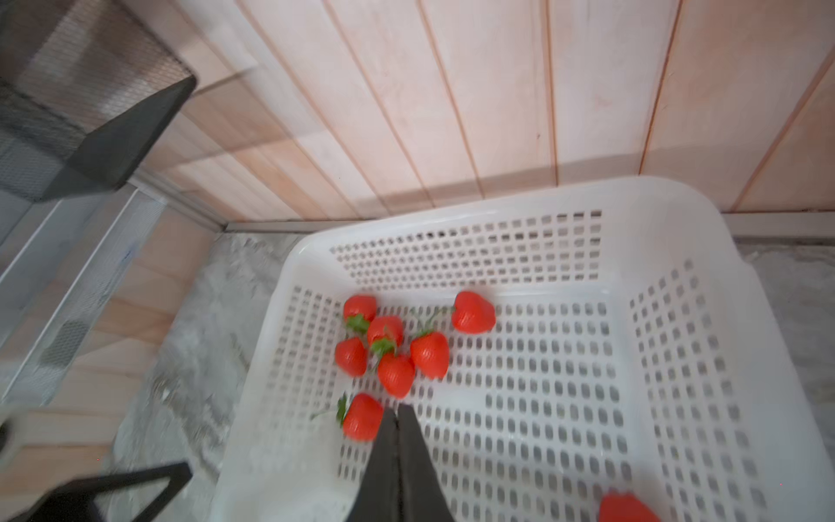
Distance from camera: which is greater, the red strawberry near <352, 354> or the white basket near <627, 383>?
The red strawberry.
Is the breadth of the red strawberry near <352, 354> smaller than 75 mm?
Yes.
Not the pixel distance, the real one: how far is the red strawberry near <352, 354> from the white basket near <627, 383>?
9.7 in.
